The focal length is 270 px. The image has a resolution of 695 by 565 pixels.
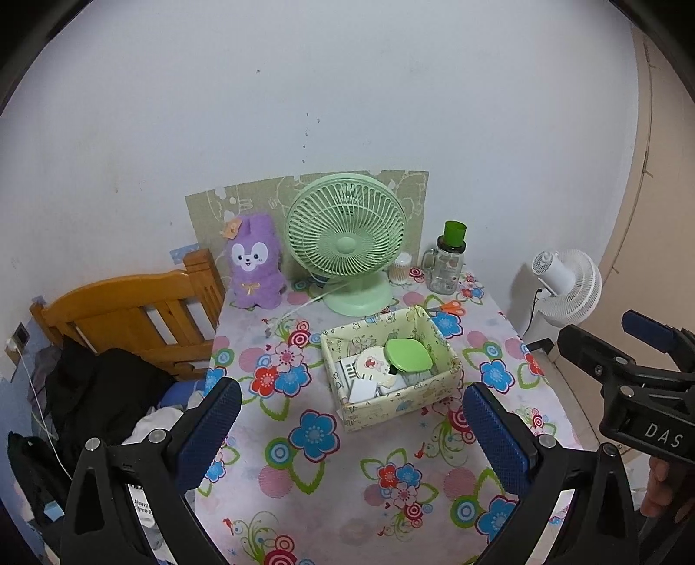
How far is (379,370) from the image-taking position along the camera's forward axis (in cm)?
44.9

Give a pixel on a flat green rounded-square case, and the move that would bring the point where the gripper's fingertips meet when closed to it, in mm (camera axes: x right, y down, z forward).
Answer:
(409, 354), offset (105, 55, 326)

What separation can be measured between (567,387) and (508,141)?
1.43m

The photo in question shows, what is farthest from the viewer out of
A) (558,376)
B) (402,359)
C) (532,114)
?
(558,376)

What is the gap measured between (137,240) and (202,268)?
23.2 cm

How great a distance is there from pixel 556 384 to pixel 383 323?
4.692ft

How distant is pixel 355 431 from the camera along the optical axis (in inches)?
16.24

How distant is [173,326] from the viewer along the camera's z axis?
2.324 ft

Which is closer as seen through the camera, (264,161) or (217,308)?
(264,161)

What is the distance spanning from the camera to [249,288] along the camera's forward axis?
595 millimetres

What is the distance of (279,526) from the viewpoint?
11.22 inches

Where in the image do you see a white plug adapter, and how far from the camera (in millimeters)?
[364,390], 412 millimeters

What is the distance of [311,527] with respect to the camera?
0.29m

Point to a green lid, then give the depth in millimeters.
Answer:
(455, 233), 561 millimeters

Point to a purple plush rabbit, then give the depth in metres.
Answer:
(253, 263), 0.575 metres

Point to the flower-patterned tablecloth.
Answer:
(330, 478)

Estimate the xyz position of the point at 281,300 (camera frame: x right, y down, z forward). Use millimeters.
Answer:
(-174, -8, 665)

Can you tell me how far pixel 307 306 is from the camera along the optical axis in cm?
64.8

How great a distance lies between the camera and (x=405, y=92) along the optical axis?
1.471 ft

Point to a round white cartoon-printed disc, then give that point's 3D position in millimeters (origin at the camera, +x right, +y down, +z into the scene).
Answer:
[375,364], at (43, 106, 457)

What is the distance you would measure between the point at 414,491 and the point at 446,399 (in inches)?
7.28

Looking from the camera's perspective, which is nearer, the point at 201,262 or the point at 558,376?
the point at 201,262

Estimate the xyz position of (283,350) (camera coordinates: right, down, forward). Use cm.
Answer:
(-14.0, 9.8, 54.7)
